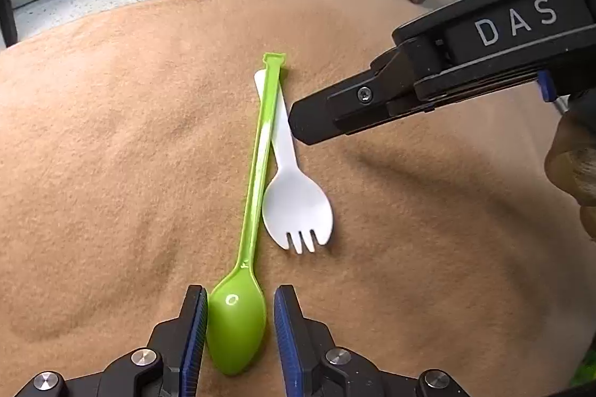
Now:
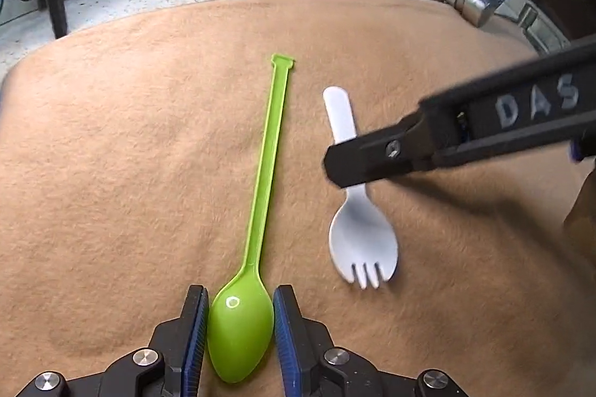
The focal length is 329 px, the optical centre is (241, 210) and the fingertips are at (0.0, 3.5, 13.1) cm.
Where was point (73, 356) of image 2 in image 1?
[34, 342]
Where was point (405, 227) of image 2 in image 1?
[341, 194]
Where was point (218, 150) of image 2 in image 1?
[154, 137]
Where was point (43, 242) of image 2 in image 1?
[0, 237]
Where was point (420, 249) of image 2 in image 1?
[358, 213]
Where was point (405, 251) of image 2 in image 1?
[341, 217]
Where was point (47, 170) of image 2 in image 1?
[1, 171]
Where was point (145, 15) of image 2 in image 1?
[88, 18]
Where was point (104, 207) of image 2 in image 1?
[53, 199]
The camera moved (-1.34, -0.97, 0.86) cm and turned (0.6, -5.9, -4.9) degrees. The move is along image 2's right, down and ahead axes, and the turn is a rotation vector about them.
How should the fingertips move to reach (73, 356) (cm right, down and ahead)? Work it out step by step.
Match in image 1: (34, 342)
Lens distortion: large, but it has little effect on this depth
Without the rotation = (34, 342) rotated by (-0.6, 5.9, 4.9) degrees = (68, 322)
Shift in y = 322 - 356 = -34 px
Pixels from centre = 322 - 210 = 112 px
Depth = (focal length * move down - pixels from centre * move ahead) / shift = (329 * (-0.97) - 112 * 0.86) / (-34) = (-319.13 - 96.32) / (-34) = -415.45 / (-34) = 12.2 cm
Right of the camera: about -7.5 cm
Down from the camera: about 6.5 cm
From the fingertips = (right, down, depth) - fingertips = (-7.5, 6.5, 12.2) - (0.0, 3.5, 13.1) = (-7.5, 3.0, -0.9) cm
Between the fingers? no
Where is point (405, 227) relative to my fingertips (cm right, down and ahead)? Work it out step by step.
Match in image 1: (341, 194)
Lens distortion: too large to triangulate
Depth: about 14.4 cm
Right of the camera: about 7.9 cm
Down from the camera: about 0.8 cm
From the fingertips = (right, down, depth) - fingertips = (7.9, 0.8, 14.4) - (0.0, 3.5, 13.1) = (7.9, -2.7, 1.3) cm
Between the fingers? no
